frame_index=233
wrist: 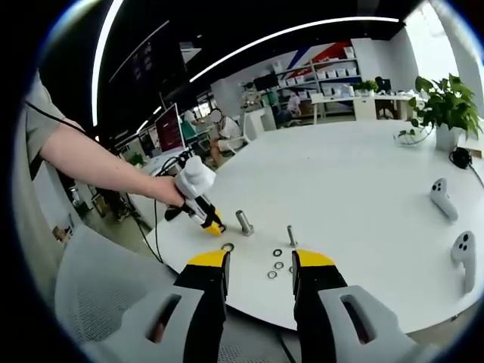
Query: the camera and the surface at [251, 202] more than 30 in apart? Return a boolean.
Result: false
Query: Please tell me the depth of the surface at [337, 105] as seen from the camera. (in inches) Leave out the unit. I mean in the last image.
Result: 171.3
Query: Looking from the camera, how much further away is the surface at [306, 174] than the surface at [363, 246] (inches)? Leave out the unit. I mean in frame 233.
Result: 11.8
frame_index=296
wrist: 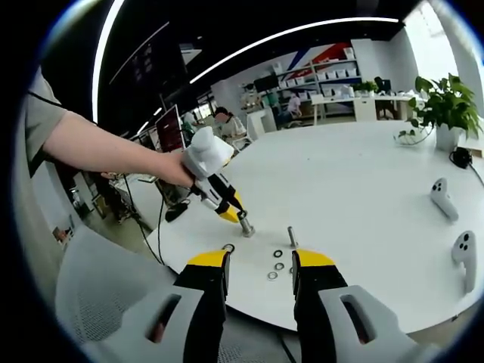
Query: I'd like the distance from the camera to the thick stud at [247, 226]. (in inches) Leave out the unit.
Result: 14.6
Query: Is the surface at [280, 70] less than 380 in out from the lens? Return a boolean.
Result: true
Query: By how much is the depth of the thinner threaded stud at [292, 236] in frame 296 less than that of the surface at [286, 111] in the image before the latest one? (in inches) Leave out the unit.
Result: 162.2
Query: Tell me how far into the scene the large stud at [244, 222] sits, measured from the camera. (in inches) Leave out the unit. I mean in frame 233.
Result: 14.4
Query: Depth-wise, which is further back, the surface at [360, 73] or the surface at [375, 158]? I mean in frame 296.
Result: surface at [360, 73]
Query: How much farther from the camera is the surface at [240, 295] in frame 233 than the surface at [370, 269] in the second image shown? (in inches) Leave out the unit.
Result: 1.8
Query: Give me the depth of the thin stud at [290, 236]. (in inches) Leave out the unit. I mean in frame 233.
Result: 11.5
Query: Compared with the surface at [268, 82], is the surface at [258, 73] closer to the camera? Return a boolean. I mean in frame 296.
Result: false
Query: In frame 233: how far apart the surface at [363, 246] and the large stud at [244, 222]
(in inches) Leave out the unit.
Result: 10.6
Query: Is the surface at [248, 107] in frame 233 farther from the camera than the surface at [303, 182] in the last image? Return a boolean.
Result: true
